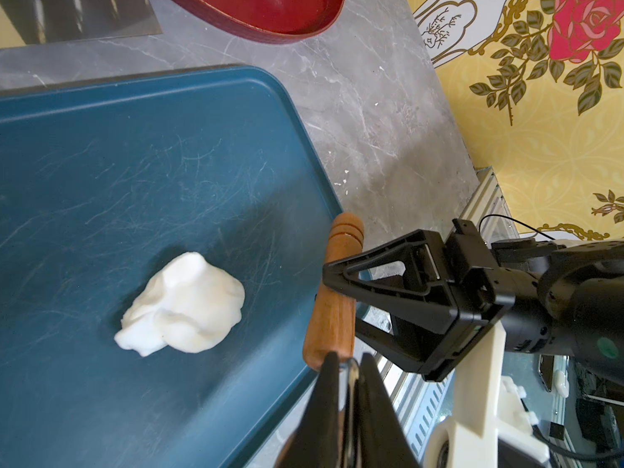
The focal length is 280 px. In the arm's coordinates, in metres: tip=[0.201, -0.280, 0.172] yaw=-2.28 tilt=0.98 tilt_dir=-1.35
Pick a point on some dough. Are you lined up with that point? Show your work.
Dough: pixel (182, 303)
Going straight down, the gripper lands at: (211, 326)
Error right in the picture ≈ -0.020 m
Error up in the picture ≈ 0.016 m
Picture right, in the arm's axes = (cos(yaw), sin(yaw)) = (cos(-2.28), sin(-2.28)) = (-0.651, -0.759)
Picture up, in the arm's axes = (-sin(yaw), cos(yaw)) = (0.759, -0.651)
Move = error right × picture right + error up × picture up = -0.020 × (-0.651, -0.759) + 0.016 × (0.759, -0.651) = (0.025, 0.005) m
New position = tip + move = (0.201, -0.280) + (0.025, 0.005) = (0.226, -0.275) m
Distance to move = √(0.025² + 0.005²) = 0.025 m
Lined up (within 0.02 m)? 0.025 ≥ 0.02, so no
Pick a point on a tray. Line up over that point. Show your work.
Tray: pixel (72, 162)
Going straight down, the gripper lands at: (211, 326)
Error right in the picture ≈ -0.091 m
Error up in the picture ≈ 0.100 m
Picture right, in the arm's axes = (cos(yaw), sin(yaw)) = (cos(-2.28), sin(-2.28)) = (-0.651, -0.759)
Picture up, in the arm's axes = (-sin(yaw), cos(yaw)) = (0.759, -0.651)
Move = error right × picture right + error up × picture up = -0.091 × (-0.651, -0.759) + 0.100 × (0.759, -0.651) = (0.135, 0.004) m
New position = tip + move = (0.201, -0.280) + (0.135, 0.004) = (0.336, -0.276) m
Distance to move = √(0.135² + 0.004²) = 0.135 m
Lined up before the move (within 0.02 m)? 0.135 ≥ 0.02, so no
